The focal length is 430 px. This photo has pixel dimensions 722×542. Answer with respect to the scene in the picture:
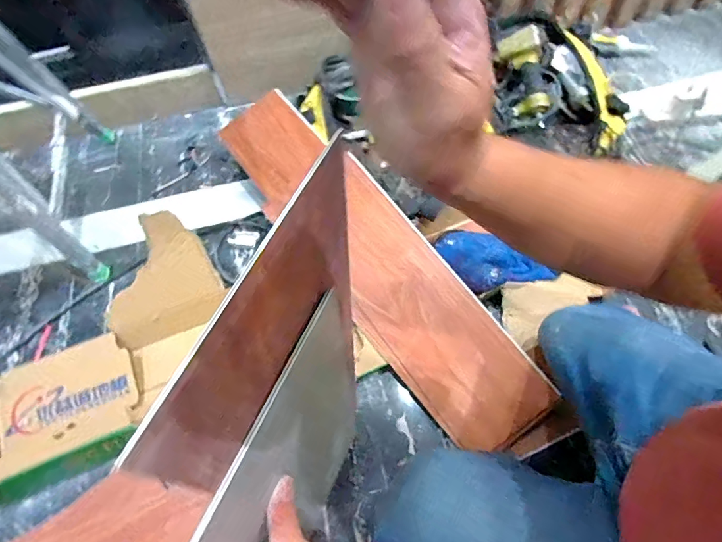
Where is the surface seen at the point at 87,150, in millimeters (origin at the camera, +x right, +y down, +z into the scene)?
(-760, -336, 1228)

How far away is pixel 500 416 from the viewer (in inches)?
29.56

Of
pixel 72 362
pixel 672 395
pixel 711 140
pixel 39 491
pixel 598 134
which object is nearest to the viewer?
pixel 672 395

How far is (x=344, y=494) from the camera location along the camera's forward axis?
0.740 meters

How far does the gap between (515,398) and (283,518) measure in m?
0.531

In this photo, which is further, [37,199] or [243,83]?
[243,83]

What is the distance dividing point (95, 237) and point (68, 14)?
0.542m

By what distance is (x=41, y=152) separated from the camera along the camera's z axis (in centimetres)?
123.4

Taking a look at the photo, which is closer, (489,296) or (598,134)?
(489,296)

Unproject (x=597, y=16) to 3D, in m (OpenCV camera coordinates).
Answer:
(0.663, -0.712, 1.204)

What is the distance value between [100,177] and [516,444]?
3.942 ft

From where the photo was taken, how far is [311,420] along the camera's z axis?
792 mm

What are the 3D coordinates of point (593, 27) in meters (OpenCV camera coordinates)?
(0.653, -0.683, 1.206)

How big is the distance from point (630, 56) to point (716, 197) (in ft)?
4.257

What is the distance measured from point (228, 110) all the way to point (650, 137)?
46.67 inches

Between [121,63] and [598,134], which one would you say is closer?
[598,134]

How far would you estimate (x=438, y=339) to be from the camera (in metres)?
0.817

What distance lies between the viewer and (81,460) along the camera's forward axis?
772 mm

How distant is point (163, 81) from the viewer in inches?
48.70

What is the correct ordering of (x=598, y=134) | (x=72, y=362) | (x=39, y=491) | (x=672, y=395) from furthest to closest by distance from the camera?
(x=598, y=134)
(x=72, y=362)
(x=39, y=491)
(x=672, y=395)

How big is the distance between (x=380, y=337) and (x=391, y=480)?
0.830 ft

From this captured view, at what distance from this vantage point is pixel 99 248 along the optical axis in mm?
1080

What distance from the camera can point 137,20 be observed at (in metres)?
1.115
